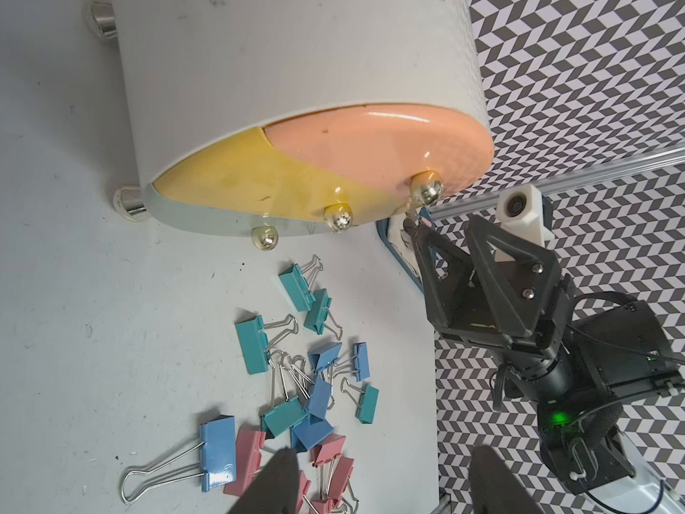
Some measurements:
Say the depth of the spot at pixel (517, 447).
Somewhere near 72.9 cm.
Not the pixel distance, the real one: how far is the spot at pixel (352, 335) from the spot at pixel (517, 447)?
Around 56.1 cm, point to point.
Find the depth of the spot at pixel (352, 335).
It's roughly 50.5 cm from the lens.
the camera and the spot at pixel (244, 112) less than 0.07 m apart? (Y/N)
N.
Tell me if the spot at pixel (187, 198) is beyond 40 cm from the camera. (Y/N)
N.
